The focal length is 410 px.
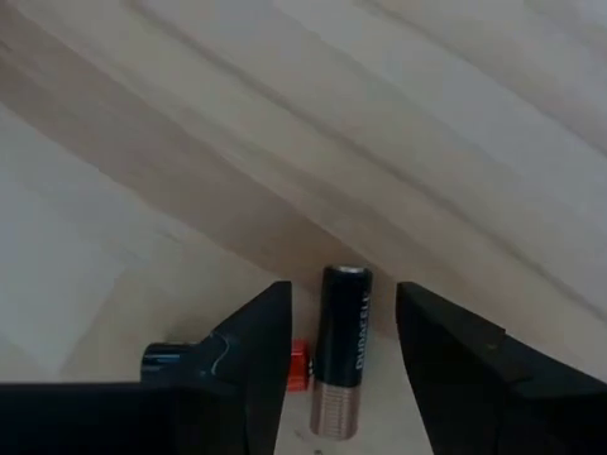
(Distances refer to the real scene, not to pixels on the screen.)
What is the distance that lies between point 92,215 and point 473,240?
119 mm

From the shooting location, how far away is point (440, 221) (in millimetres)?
120

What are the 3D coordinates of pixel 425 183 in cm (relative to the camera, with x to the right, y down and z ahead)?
(3.6, -1.3, 12.0)

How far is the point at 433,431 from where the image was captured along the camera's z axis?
83mm

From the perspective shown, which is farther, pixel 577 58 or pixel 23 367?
pixel 23 367

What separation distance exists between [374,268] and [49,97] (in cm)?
11.8

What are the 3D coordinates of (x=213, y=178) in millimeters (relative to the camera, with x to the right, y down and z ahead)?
(-28, -15, 127)

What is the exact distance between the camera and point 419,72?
0.119 metres

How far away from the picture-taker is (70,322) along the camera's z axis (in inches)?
5.29

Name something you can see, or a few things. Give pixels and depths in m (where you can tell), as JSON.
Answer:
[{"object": "red-and-black battery", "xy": [299, 364]}, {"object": "black-and-copper battery", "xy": [343, 341], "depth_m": 0.113}]

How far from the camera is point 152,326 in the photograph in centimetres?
13.1

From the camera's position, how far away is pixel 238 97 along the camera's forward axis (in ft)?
0.411

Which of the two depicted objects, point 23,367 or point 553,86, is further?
point 23,367

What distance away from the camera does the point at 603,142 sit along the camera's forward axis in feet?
0.375

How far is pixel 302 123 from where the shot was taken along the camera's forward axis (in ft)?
0.405

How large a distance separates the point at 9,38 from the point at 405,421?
17.6 centimetres

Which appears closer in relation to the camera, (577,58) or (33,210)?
(577,58)

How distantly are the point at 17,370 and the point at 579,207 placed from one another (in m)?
0.185
